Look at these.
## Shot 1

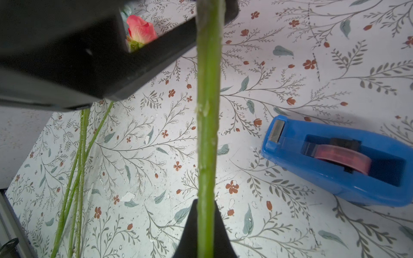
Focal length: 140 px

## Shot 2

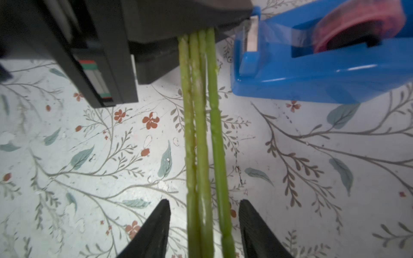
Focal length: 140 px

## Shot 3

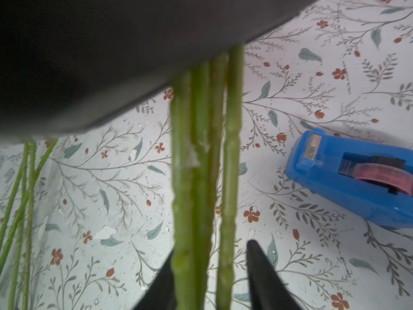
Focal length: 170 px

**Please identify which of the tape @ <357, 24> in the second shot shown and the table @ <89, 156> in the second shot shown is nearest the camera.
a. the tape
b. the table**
a. the tape

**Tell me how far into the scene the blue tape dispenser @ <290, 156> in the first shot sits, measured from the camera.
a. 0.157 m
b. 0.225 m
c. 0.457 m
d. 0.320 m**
a. 0.157 m

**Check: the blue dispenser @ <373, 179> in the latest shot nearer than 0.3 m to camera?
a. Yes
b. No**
a. Yes

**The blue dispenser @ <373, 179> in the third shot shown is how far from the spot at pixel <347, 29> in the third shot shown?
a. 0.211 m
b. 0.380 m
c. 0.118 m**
a. 0.211 m

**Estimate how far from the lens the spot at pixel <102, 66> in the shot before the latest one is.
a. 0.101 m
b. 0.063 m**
b. 0.063 m

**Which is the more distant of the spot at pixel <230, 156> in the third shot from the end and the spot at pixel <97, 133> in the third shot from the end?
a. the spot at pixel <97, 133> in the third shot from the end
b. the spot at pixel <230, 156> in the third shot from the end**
a. the spot at pixel <97, 133> in the third shot from the end

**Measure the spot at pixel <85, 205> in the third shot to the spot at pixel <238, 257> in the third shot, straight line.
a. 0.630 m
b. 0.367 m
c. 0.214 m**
c. 0.214 m

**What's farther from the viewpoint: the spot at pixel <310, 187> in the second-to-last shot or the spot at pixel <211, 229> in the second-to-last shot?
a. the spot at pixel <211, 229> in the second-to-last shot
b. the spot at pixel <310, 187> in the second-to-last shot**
b. the spot at pixel <310, 187> in the second-to-last shot

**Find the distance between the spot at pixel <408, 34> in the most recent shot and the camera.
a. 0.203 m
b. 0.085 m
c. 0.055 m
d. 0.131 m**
a. 0.203 m

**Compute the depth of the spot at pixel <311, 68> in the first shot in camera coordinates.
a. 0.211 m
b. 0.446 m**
a. 0.211 m

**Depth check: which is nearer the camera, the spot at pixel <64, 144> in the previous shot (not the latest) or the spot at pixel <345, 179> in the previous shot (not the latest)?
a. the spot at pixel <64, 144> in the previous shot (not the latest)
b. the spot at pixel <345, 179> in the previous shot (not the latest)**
b. the spot at pixel <345, 179> in the previous shot (not the latest)

